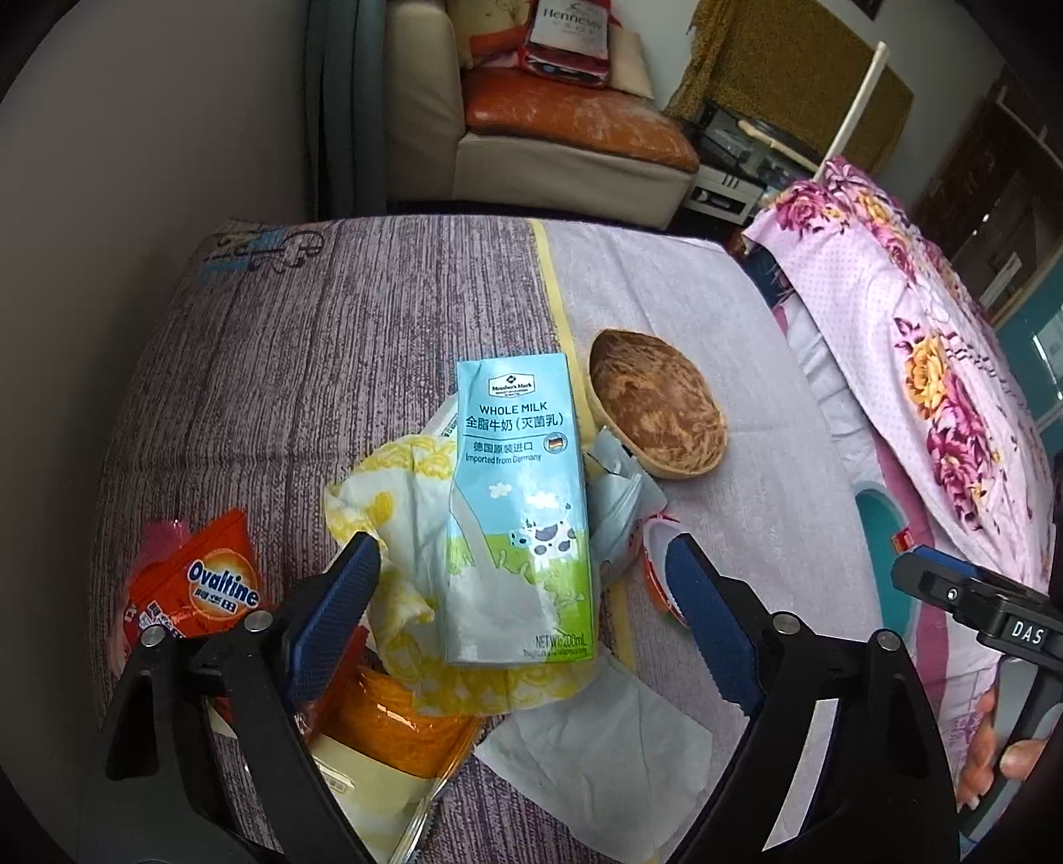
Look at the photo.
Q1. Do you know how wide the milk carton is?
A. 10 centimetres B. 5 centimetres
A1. B.

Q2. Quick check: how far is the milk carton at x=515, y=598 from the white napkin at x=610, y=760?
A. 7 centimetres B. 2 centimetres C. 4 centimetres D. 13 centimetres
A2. D.

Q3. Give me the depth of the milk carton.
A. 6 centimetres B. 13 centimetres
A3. B.

